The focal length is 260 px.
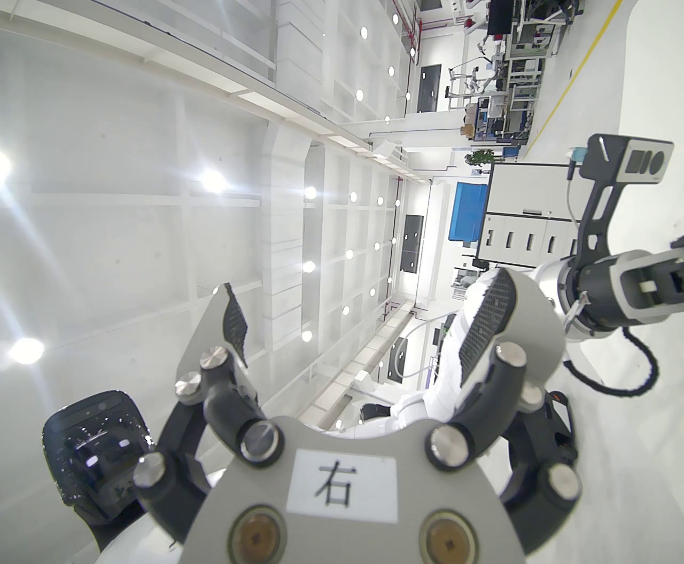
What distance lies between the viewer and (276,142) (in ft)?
12.872

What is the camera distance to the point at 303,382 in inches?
198.86

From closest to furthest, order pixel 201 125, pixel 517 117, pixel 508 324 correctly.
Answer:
pixel 508 324
pixel 201 125
pixel 517 117

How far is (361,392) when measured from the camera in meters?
5.447

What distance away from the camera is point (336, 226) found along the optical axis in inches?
211.29

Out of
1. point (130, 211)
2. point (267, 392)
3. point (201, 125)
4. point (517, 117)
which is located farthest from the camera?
point (517, 117)

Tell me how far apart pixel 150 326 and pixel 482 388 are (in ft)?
14.196

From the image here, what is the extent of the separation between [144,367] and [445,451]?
4.527 metres

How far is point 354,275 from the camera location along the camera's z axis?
6.091 meters

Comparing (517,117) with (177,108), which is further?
(517,117)

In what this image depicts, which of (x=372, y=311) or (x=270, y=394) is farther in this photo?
(x=372, y=311)

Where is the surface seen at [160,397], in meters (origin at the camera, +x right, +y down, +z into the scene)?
(-2.733, 1.906, 3.539)

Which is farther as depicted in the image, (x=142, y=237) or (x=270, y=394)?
(x=270, y=394)

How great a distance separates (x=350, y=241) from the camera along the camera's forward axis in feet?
19.144

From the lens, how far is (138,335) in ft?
10.604

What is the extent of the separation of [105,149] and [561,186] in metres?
4.363

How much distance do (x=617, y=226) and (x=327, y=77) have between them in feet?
17.384

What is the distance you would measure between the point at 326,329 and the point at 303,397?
143.7cm

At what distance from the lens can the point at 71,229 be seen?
2.548m

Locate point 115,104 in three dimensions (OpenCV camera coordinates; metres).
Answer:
(-2.610, -1.842, 2.613)

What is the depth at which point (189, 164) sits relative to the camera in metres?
3.274

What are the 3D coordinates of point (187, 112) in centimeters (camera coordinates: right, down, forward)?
(-206.0, -201.1, 315.1)

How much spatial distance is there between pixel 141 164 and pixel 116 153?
0.882ft
